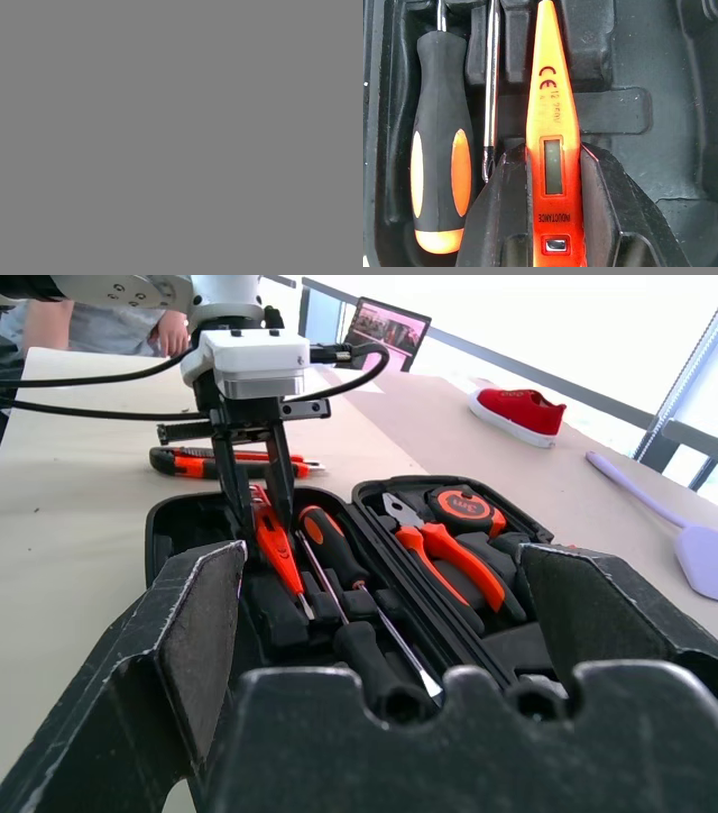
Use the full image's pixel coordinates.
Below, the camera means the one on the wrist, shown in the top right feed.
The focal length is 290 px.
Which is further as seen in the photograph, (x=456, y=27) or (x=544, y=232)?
(x=456, y=27)

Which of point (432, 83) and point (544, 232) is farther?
point (432, 83)

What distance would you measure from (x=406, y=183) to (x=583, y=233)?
0.07 metres

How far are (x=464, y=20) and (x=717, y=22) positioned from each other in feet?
0.30

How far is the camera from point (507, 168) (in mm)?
81

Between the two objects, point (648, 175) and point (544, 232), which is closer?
point (544, 232)

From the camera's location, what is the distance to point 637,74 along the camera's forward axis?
0.385 feet

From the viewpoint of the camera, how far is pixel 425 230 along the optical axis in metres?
0.10

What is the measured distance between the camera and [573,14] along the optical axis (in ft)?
0.34

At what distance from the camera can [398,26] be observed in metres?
0.11

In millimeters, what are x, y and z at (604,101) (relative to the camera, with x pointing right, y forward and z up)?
(26, 117, 13)

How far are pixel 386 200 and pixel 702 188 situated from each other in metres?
0.12

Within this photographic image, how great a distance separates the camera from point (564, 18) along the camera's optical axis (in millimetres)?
105

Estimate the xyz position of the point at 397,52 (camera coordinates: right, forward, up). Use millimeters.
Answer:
(-56, 111, 32)

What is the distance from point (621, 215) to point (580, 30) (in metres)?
0.07

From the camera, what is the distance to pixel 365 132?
0.340 feet

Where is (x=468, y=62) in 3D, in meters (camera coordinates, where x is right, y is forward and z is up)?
(-0.028, 0.110, 0.027)

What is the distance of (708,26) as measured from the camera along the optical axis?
10.6 centimetres

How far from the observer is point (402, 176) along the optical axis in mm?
107

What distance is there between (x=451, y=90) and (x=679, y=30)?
0.304 ft

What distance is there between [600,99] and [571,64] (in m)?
0.02
